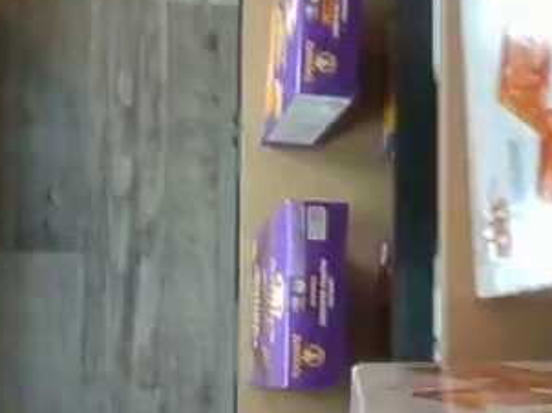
**Question:** Please report the distance between the lens and the spot at (547, 311). Report lengths in centimeters.
**Answer:** 36.0 centimetres

**Question:** whether the spot at (185, 313) is farther from the viewer than the spot at (520, 134)
True or false?
**Answer:** true

**Question:** What's the depth of the spot at (31, 382) in this frame (centimeters)?
**Answer:** 104.2 centimetres

**Question:** How far is the spot at (31, 382) from the spot at (472, 128) (centimeters)?
**Answer:** 76.7 centimetres

**Question:** I want to know how far the spot at (19, 110) is from the camera. Report lengths in centimeters.
**Answer:** 107.9 centimetres

**Question:** What's the distance from my viewpoint to the spot at (472, 128) (centimeters)?
**Answer:** 35.6 centimetres

**Question:** If I'm looking through this camera, how far away is the spot at (41, 399) (centimeters)?
**Answer:** 104.1 centimetres

